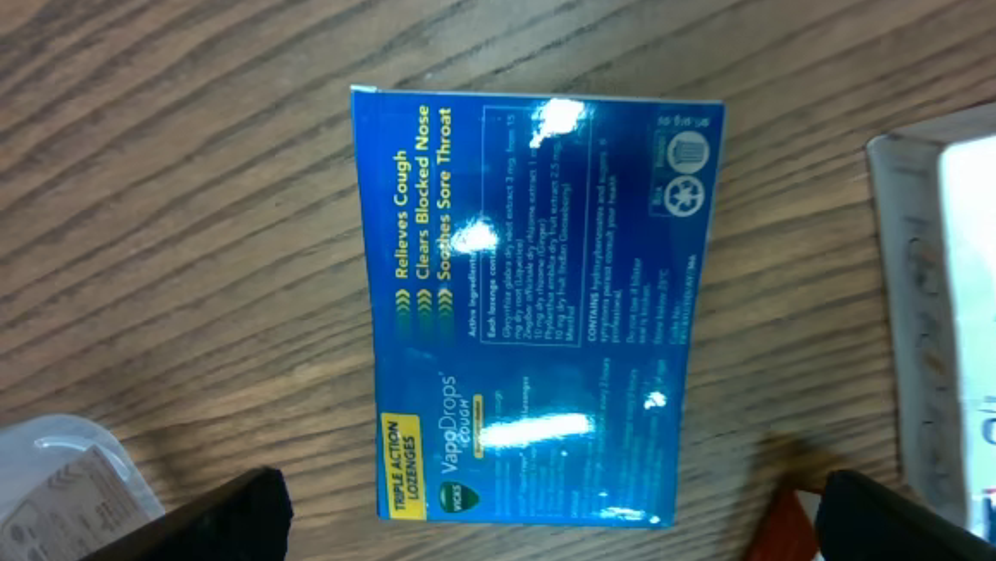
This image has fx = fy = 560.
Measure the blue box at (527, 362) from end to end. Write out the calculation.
True size ≈ 10.9 cm
Edge pixels: (521, 522), (538, 97)
Apparent size = √((538 − 521)² + (522 − 97)²) = 425 px
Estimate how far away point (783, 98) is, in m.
0.145
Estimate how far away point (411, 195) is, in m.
0.126
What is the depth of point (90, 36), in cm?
14.6
